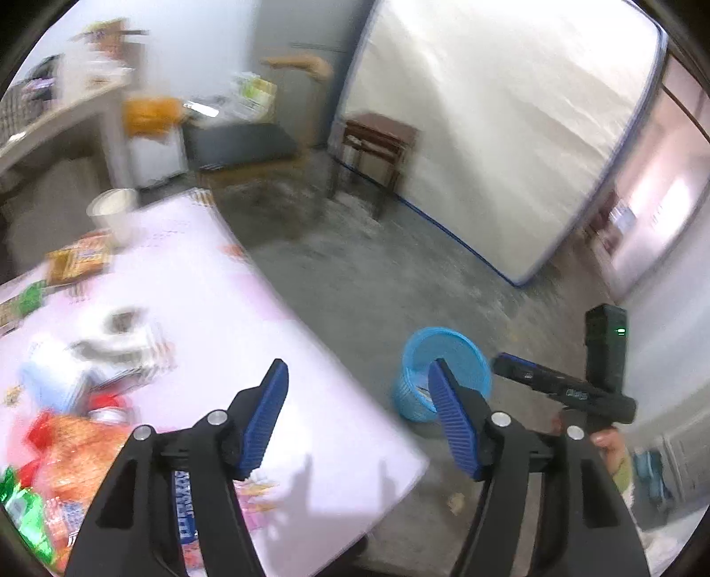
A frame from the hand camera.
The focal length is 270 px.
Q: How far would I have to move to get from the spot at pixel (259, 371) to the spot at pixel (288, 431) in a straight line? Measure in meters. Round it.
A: 0.07m
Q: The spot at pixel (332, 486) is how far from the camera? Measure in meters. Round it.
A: 0.22m
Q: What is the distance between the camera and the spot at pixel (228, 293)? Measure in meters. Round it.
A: 0.33m
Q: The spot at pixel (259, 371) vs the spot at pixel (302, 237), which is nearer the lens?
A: the spot at pixel (259, 371)
